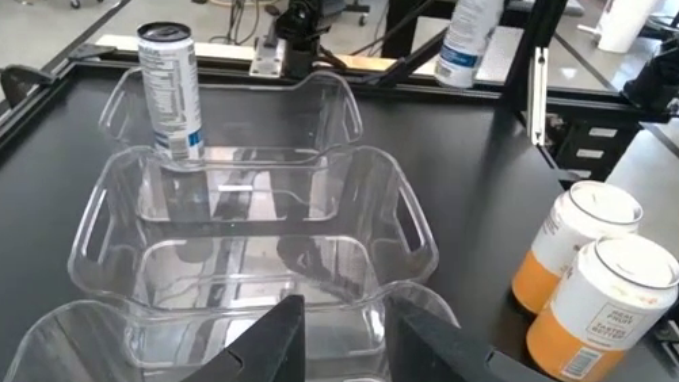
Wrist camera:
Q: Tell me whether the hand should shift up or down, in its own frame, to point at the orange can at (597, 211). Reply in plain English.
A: To aim directly at the orange can at (597, 211), the end effector must shift, in its own frame, down.
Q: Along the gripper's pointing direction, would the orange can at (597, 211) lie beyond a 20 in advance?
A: Nope
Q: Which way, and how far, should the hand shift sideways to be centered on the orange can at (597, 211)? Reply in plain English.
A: The lateral shift required before the jaws line up with the orange can at (597, 211) is 209 mm to the right.
